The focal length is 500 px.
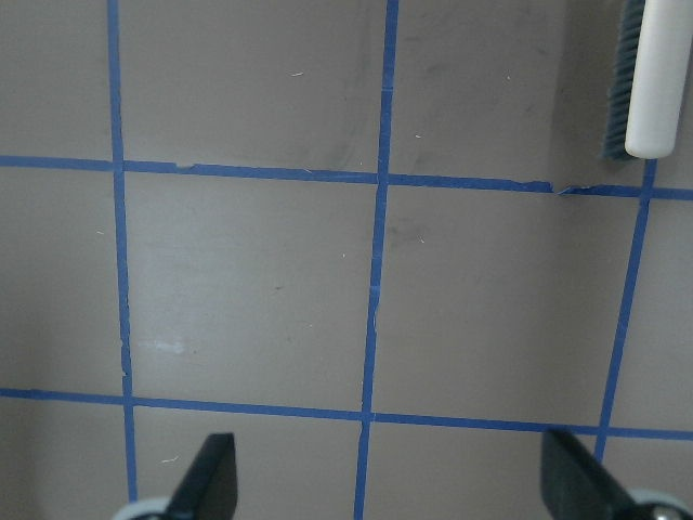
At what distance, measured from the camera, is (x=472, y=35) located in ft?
1.401

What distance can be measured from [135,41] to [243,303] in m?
0.253

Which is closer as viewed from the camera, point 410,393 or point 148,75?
point 148,75

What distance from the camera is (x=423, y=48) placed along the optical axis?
0.431 metres

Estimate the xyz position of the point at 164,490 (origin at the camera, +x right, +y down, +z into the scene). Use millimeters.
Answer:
(-197, 245, 538)

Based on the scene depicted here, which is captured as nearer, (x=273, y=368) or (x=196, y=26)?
(x=196, y=26)

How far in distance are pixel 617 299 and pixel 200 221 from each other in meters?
0.399

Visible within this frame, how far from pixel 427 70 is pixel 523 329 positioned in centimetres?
25.6

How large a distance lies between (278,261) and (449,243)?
162mm

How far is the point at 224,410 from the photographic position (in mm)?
514

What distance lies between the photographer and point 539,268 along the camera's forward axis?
46.9 cm

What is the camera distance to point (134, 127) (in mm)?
456

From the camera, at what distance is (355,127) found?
44.8 cm

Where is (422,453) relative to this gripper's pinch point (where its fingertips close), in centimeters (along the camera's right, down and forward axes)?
(6.5, 13.9, 35.5)

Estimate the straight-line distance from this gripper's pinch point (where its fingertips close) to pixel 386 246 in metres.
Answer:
0.319

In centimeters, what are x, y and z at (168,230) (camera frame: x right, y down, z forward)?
(-17.0, -3.0, 47.5)

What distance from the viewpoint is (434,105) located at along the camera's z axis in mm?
441

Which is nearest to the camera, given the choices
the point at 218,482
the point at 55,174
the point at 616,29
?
the point at 218,482

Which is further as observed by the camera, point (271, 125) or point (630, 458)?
point (630, 458)

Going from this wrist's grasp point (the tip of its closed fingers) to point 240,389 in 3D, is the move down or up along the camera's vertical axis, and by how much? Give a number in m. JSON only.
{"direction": "down", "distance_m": 0.071}

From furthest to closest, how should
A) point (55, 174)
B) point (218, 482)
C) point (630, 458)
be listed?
point (630, 458) > point (55, 174) > point (218, 482)

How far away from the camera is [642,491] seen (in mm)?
514

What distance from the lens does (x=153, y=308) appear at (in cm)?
49.3

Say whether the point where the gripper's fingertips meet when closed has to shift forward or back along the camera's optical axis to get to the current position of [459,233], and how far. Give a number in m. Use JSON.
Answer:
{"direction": "forward", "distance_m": 0.304}

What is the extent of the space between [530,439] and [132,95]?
503 mm

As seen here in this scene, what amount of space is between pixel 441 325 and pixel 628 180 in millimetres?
213

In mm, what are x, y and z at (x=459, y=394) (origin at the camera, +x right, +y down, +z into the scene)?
(111, 132, 500)
